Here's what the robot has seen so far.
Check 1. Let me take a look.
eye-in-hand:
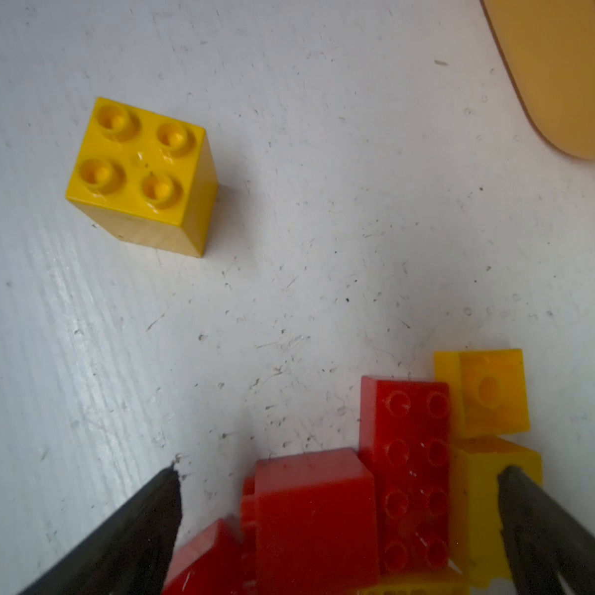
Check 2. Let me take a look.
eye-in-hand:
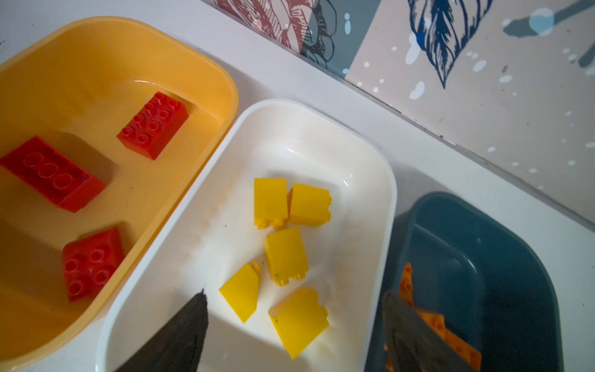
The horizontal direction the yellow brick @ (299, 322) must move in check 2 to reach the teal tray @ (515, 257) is right.
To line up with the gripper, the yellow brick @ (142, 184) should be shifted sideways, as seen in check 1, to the right.
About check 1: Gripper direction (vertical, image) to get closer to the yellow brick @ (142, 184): up.
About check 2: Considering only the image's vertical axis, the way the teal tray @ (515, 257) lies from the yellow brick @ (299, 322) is up.
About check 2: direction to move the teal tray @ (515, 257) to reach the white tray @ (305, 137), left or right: left
